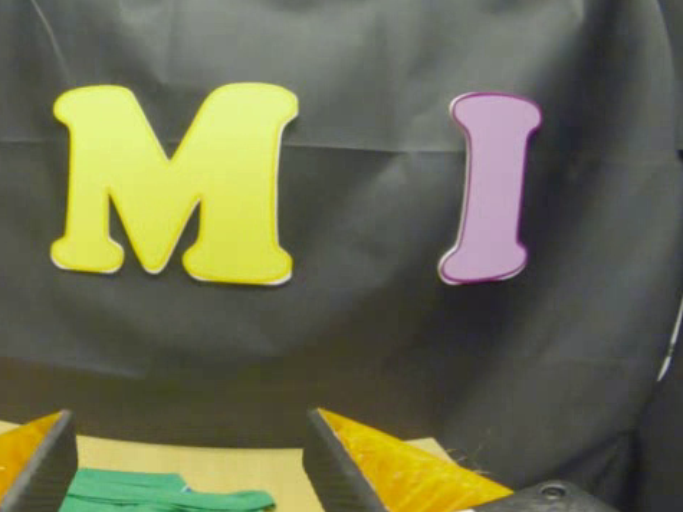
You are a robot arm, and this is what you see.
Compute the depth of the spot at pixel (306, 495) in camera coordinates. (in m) 0.618
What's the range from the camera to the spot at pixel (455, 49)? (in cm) 66.0
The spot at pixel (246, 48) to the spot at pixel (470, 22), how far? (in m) 0.386
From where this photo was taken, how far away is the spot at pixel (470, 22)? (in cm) 66.3
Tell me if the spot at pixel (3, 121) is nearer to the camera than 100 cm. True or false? true
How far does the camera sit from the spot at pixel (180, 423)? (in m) 0.664
